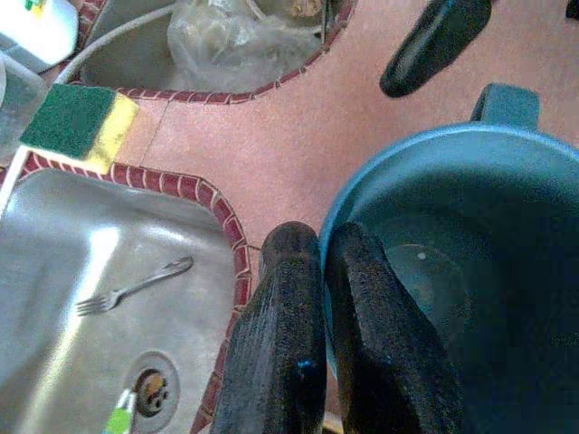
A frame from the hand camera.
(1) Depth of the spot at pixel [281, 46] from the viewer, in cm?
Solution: Roughly 46.9 centimeters.
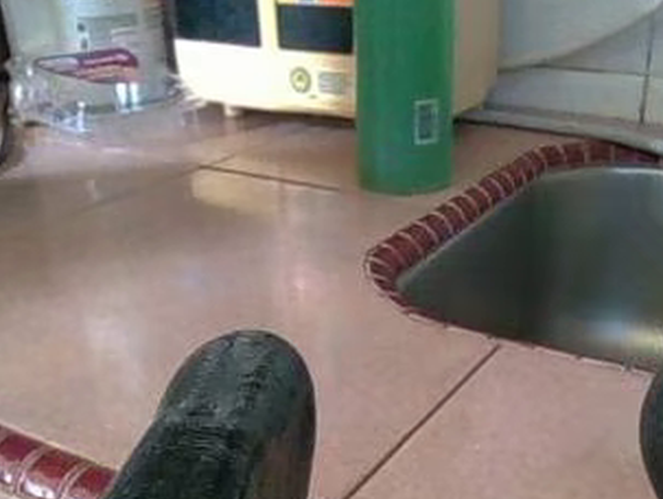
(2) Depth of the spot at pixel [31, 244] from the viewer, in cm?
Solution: Roughly 45.1 centimeters.
